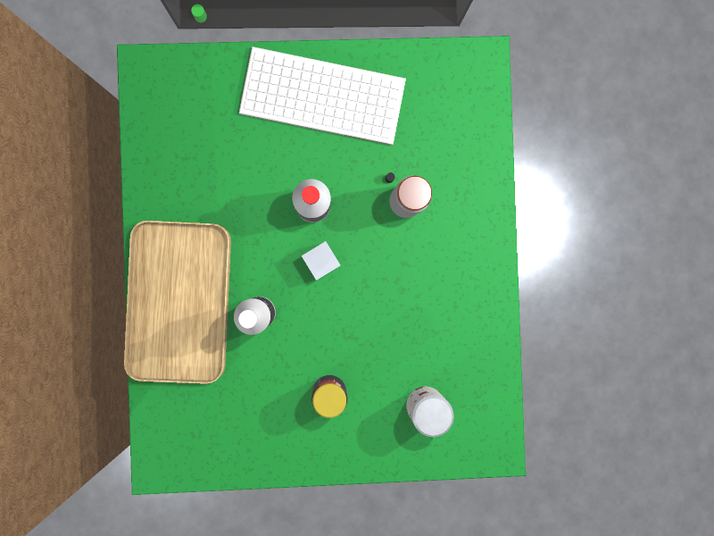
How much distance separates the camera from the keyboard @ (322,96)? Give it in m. 1.33 m
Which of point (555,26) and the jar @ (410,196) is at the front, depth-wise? the jar @ (410,196)
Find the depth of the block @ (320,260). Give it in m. 1.29 m
